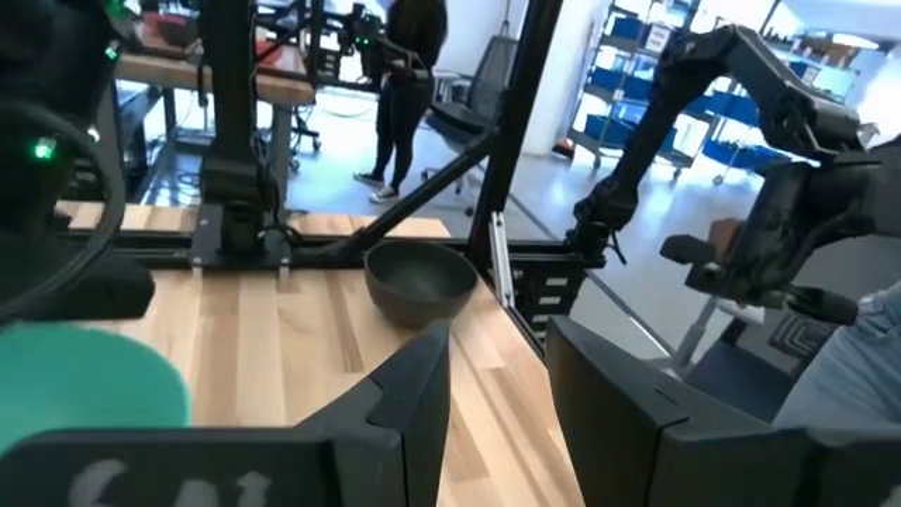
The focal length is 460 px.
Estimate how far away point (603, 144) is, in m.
5.014
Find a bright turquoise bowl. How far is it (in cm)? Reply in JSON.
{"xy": [86, 379], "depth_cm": 23.7}
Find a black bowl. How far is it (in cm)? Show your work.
Location: (420, 275)
Edge pixels: (366, 284), (476, 284)
Size in the image = 476 - 366 = 110 px
Actual size ~ 14.4 cm
Distance = focal length * actual size / size in the image = 460 * 14.4 / 110 = 60.2 cm
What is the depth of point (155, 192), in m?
2.189
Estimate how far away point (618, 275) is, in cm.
293.6
